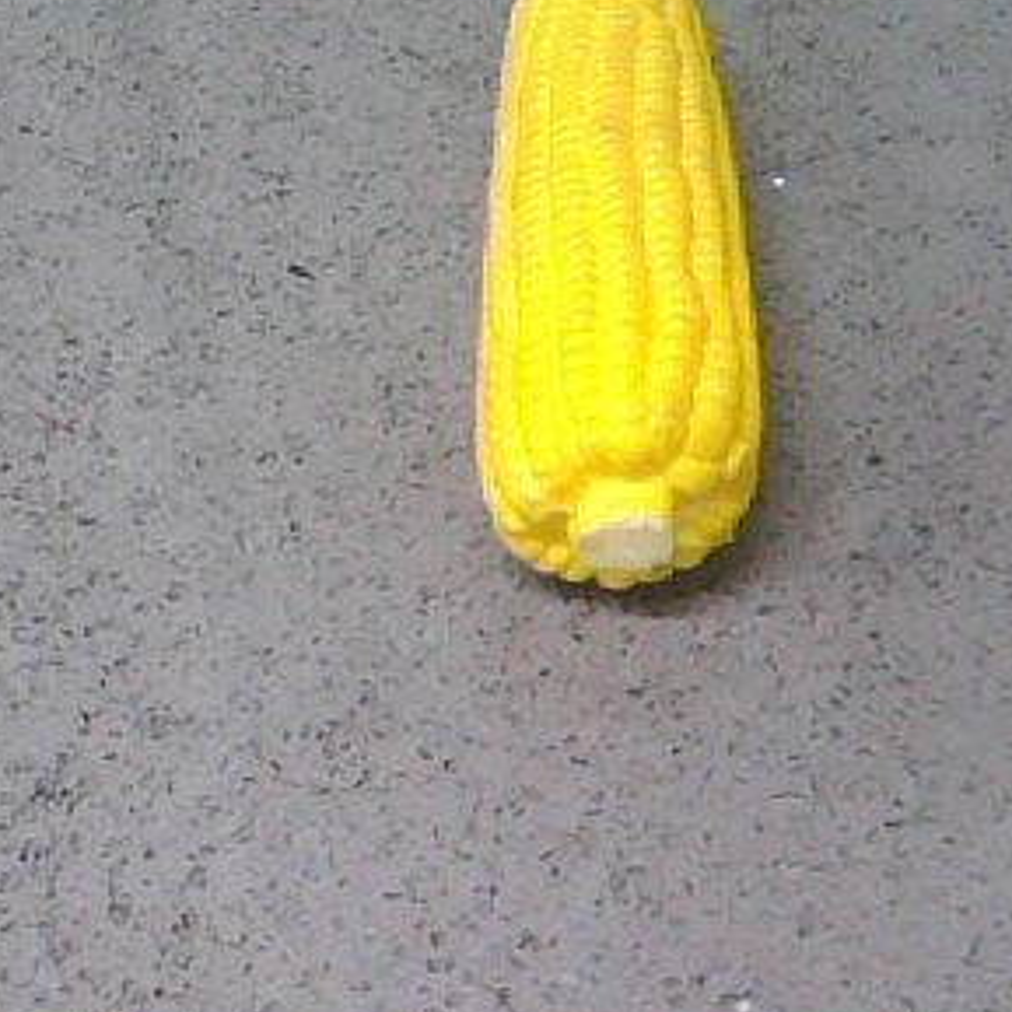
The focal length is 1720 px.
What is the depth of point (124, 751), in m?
0.304
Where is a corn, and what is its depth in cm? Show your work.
Pixel: (618, 407)
Endpoints: (484, 266), (747, 266)
Size in the image = 747 - 484 = 263 px
Actual size ≈ 4.8 cm
Depth = focal length × actual size / size in the image = 1720 × 4.8 / 263 = 31.4 cm
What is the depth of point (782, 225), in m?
0.372
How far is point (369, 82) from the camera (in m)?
0.401
